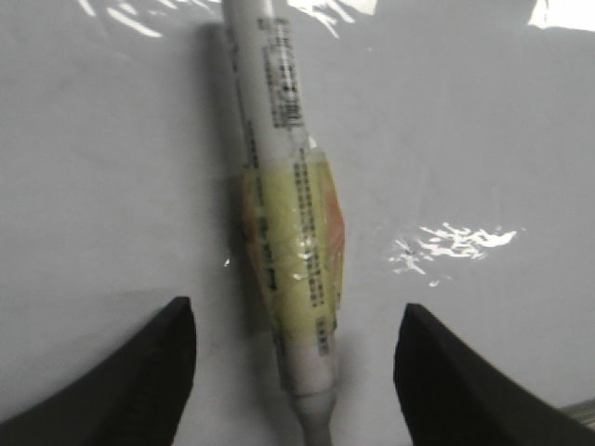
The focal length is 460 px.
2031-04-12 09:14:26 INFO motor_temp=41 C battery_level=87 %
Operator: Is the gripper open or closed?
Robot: It is open.
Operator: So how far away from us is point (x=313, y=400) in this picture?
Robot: 107 mm from the camera.
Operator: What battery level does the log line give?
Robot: 87 %
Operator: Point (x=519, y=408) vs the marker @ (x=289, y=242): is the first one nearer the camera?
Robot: Yes
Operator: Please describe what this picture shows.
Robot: A slim white pen-like object with a yellowish section and dark printing lies on a shiny grey surface, with two dark gripper fingertips at the bottom of the view.
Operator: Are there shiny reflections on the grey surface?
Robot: Yes, there are.
